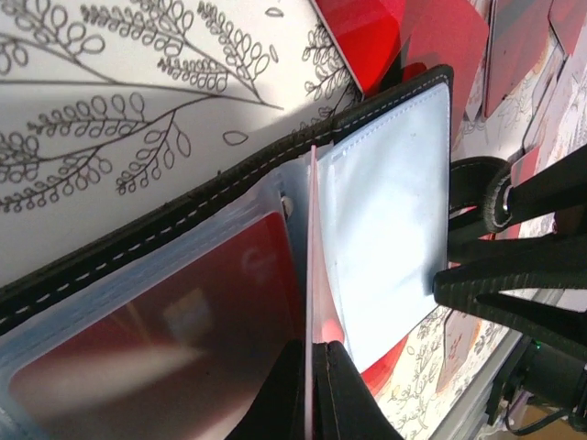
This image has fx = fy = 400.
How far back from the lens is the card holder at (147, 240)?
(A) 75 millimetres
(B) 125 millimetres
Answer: (A)
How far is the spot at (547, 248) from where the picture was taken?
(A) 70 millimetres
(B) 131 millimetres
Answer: (B)
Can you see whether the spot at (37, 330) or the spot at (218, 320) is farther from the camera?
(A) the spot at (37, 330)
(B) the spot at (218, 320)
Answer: (B)
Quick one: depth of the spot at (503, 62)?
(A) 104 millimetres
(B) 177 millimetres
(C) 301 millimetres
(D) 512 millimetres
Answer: (B)
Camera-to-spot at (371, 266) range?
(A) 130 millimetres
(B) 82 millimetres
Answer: (A)
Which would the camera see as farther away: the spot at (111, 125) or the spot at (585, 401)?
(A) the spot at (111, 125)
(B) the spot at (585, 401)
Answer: (B)
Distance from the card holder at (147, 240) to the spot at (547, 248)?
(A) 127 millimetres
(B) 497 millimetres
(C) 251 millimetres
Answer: (A)
